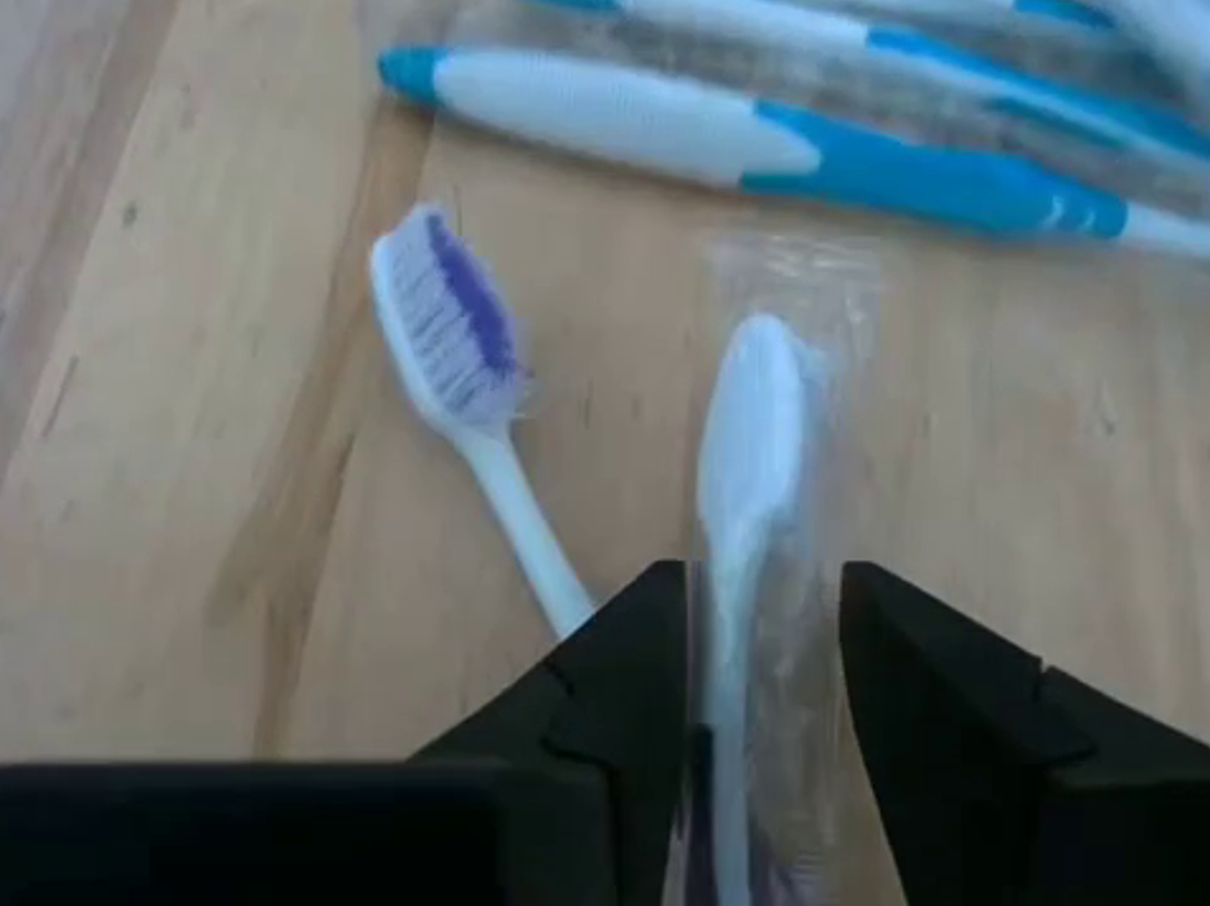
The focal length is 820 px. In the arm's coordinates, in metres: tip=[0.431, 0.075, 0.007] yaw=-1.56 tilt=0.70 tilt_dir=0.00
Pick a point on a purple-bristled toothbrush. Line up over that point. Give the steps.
Purple-bristled toothbrush: at (468, 323)
Spot straight below the gripper: (759, 592)
Offset right in the picture ≈ -0.039 m
Offset up in the picture ≈ 0.034 m
Picture right, in the arm's axes = (cos(yaw), sin(yaw)) = (cos(-1.56), sin(-1.56)) = (0.011, -1.000)
Picture up, in the arm's axes = (-sin(yaw), cos(yaw)) = (1.000, 0.011)
Move = offset right × picture right + offset up × picture up = -0.039 × (0.011, -1.000) + 0.034 × (1.000, 0.011) = (0.034, 0.039) m
New position = tip + move = (0.431, 0.075) + (0.034, 0.039) = (0.465, 0.114) m
Distance to move = √(0.034² + 0.039²) = 0.052 m
Lined up already (within 0.02 m)? 0.052 ≥ 0.02, so no
